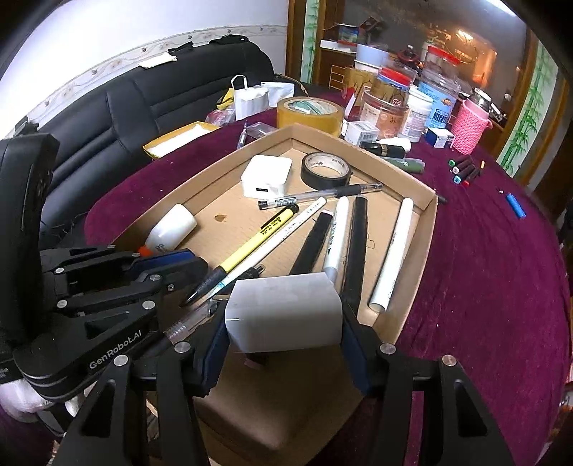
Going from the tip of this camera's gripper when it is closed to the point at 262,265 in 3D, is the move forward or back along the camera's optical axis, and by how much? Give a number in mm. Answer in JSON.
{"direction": "forward", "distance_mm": 51}

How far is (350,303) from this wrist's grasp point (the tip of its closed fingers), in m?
0.055

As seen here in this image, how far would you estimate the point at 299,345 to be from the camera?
0.320 feet

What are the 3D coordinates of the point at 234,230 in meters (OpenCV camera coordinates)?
(-0.045, -0.015, 0.202)

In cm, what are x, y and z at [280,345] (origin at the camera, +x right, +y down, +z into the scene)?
(-0.1, 4.7, 9.8)

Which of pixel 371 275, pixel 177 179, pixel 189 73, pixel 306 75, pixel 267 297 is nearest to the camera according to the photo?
pixel 267 297

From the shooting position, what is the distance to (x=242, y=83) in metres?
0.773

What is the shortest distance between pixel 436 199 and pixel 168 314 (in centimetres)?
28.2

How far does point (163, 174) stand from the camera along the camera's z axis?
0.860 ft

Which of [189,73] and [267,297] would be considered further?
[189,73]

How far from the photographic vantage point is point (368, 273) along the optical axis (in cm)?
18.2

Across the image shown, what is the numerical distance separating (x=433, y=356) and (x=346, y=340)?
133 mm

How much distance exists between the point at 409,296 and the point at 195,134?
1025mm

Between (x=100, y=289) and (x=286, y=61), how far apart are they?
1.811 meters

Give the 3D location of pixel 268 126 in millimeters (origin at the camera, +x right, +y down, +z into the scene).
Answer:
(-24, -193, 314)

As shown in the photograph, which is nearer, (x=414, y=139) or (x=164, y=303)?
(x=164, y=303)

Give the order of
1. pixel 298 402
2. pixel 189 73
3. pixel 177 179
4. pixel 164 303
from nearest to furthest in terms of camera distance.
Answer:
pixel 298 402
pixel 164 303
pixel 177 179
pixel 189 73

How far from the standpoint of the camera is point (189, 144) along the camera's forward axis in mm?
305

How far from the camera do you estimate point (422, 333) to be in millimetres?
161

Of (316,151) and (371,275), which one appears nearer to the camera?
(371,275)

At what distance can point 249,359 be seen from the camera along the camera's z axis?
134mm

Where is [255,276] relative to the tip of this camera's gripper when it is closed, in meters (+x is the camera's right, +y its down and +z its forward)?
(-0.022, -0.014, 0.039)

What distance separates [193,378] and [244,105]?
92.5 cm

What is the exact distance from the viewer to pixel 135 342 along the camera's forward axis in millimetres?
81

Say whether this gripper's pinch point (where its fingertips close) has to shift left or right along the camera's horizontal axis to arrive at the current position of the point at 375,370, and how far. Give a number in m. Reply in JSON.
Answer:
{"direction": "right", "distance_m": 0.033}

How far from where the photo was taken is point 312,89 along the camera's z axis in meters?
1.096

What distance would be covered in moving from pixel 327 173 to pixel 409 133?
0.838 ft
